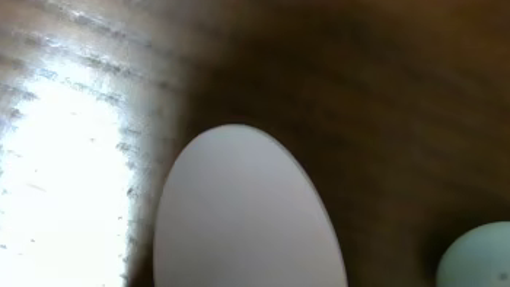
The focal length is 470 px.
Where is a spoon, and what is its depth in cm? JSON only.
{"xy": [249, 270], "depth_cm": 8.3}
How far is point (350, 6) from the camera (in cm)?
7.2
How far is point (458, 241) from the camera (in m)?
0.086
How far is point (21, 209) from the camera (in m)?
0.087
